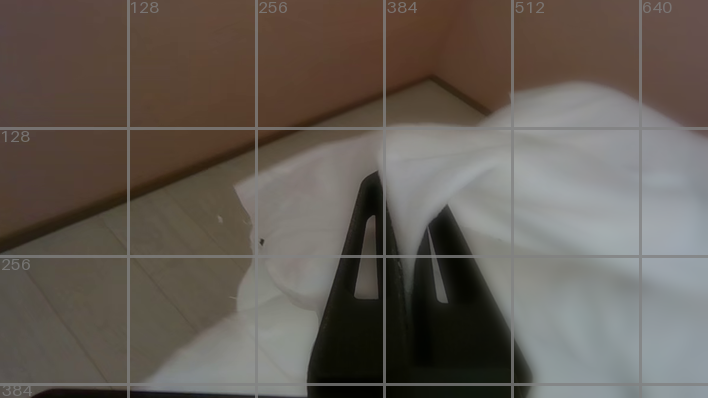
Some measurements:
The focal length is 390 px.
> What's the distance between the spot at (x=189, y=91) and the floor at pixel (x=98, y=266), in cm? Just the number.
52.0
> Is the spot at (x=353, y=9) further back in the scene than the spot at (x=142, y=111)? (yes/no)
yes
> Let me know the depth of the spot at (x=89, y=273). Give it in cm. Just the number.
98.4
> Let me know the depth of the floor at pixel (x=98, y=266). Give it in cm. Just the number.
100.6
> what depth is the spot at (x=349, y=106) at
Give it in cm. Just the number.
182.1
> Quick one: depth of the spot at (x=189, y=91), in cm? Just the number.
108.9
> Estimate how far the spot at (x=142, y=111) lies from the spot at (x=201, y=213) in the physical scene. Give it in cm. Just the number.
34.2
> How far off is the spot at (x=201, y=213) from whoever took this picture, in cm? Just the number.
120.5
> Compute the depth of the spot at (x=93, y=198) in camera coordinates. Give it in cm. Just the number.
106.3
